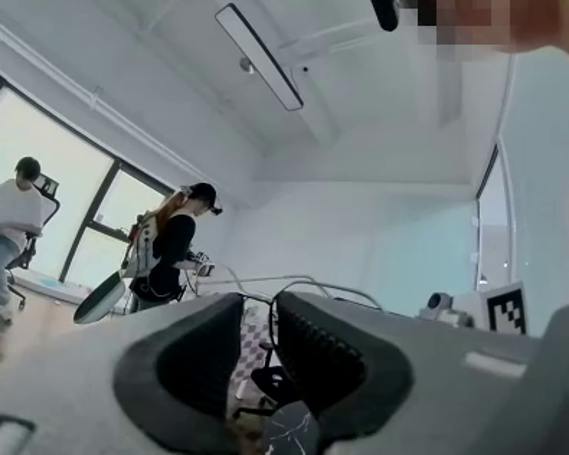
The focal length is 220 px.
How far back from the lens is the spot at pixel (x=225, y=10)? Looking through the camera, the spot at pixel (x=225, y=10) is about 108.3 centimeters away.
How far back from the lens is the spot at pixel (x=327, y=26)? Looking through the camera, the spot at pixel (x=327, y=26) is about 150.7 centimeters away.
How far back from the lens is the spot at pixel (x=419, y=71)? Looking through the camera, the spot at pixel (x=419, y=71) is about 163.4 centimeters away.
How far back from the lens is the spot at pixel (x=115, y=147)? Looking through the camera, the spot at pixel (x=115, y=147) is about 189.0 centimeters away.
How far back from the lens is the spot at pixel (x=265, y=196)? Looking through the camera, the spot at pixel (x=265, y=196) is about 309.4 centimeters away.
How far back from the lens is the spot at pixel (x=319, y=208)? Looking through the camera, the spot at pixel (x=319, y=208) is about 264.3 centimeters away.
